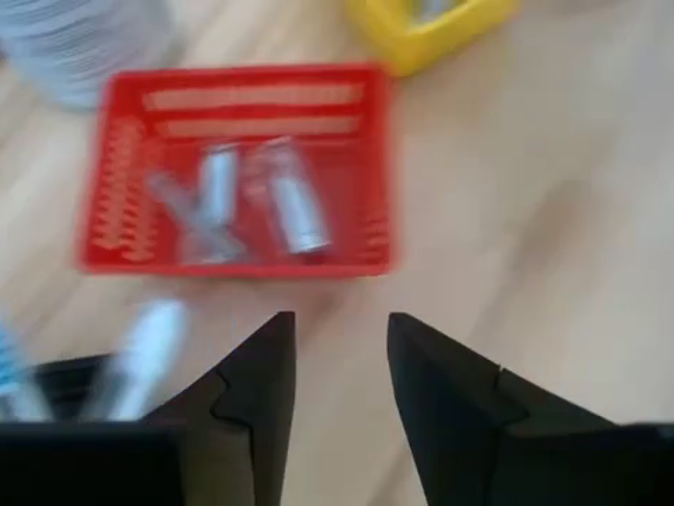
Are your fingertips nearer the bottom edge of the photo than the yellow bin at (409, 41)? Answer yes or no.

Yes

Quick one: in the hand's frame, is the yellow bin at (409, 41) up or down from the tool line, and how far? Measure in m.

0.082 metres up

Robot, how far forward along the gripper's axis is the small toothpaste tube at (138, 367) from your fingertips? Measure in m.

0.068 metres

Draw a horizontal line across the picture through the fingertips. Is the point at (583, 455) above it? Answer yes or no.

No

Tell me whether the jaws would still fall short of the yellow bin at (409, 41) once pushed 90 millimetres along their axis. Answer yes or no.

Yes

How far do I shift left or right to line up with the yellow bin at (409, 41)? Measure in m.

0.047 metres to the right

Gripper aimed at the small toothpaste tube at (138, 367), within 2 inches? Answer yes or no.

No

